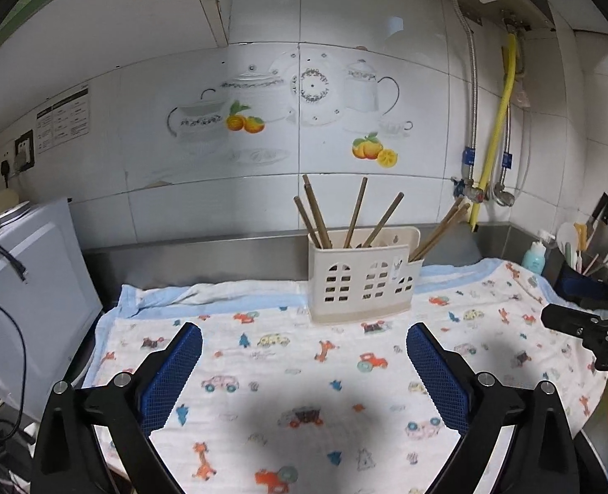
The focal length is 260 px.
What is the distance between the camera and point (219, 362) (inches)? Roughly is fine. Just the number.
13
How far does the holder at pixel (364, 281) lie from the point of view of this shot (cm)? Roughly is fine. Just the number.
39
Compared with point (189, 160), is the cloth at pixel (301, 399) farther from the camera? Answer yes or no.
no
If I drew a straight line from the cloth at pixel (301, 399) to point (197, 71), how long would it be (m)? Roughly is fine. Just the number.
0.53
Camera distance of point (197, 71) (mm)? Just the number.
334
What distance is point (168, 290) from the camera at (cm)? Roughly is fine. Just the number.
45
